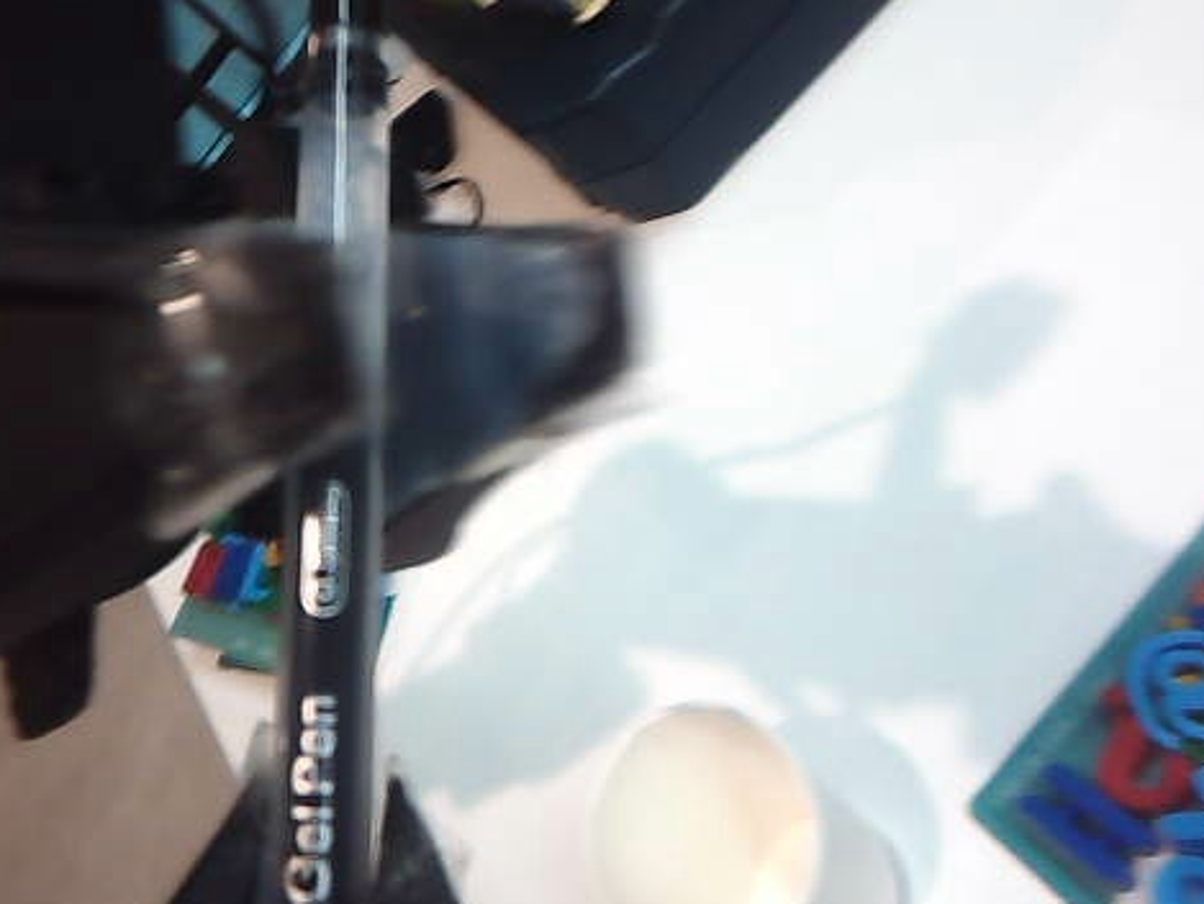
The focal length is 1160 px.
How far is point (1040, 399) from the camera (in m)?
0.41
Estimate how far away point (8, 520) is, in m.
0.10
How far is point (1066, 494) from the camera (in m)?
0.39
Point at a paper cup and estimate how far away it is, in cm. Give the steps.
Position in the image: (725, 861)
Endpoints: (591, 834), (879, 834)
Apparent size = 879 - 591 = 288 px
True size ≈ 8.6 cm
Depth = focal length * true size / apparent size = 1160 * 8.6 / 288 = 34.6 cm
